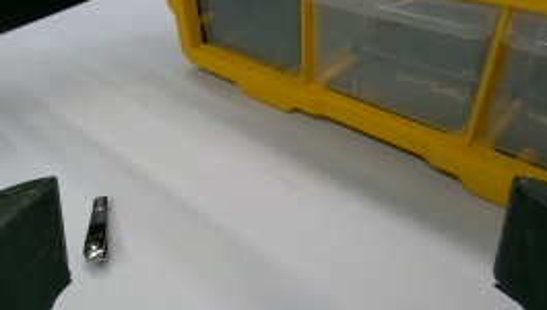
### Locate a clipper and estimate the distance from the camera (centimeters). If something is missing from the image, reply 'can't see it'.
(95, 228), 25.5 cm

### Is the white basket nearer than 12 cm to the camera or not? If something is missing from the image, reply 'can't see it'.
can't see it

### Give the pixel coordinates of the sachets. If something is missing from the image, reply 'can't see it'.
can't see it

